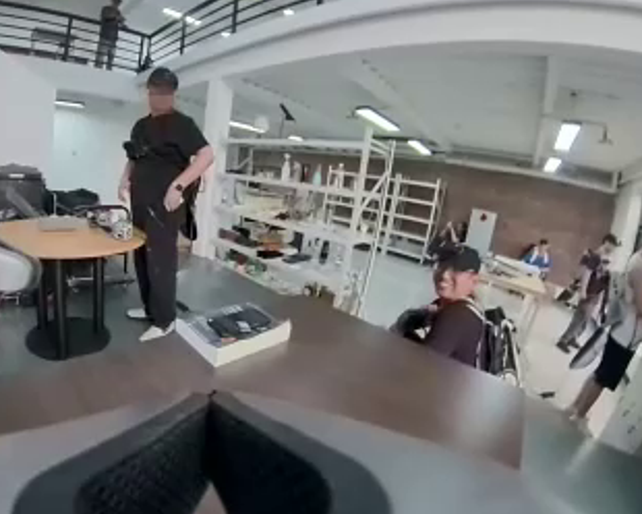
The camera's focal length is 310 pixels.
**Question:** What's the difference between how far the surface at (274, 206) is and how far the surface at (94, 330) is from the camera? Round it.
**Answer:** 212 cm

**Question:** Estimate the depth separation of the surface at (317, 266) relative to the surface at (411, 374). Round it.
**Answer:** 266 cm

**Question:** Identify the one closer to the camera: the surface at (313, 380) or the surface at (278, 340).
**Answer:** The surface at (313, 380)

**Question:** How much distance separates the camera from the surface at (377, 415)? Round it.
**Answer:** 65 cm

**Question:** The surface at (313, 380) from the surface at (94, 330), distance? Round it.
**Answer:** 186 cm

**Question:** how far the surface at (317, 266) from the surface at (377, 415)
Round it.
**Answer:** 287 cm

